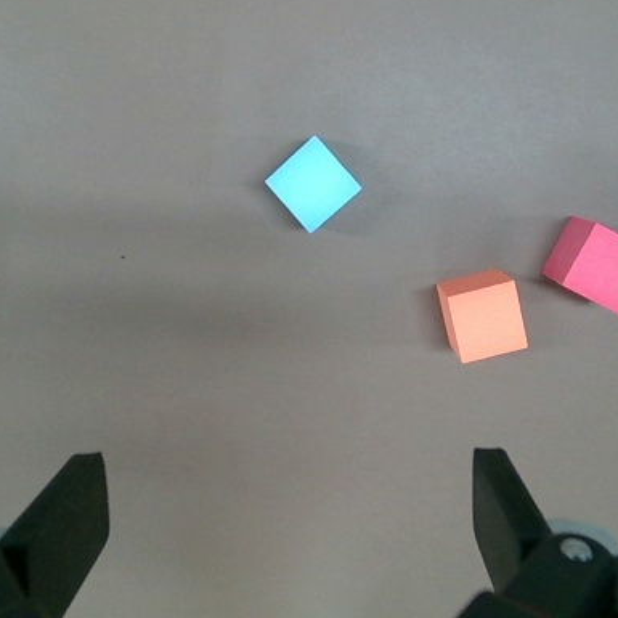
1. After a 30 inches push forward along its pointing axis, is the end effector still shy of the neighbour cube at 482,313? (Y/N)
N
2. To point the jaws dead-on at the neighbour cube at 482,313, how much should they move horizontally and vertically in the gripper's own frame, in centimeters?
The sideways and vertical offset from the gripper's axis to the neighbour cube at 482,313 is 14.6 centimeters right and 5.2 centimeters down.
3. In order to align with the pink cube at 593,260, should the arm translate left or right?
Should be right.
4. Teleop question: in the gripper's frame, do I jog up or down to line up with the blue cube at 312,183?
In the tool frame, pointing straight at the blue cube at 312,183 requires the gripper to move up.
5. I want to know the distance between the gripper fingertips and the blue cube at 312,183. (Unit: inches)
roughly 14.9 inches
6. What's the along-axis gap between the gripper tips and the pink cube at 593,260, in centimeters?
37.5 centimeters ahead.
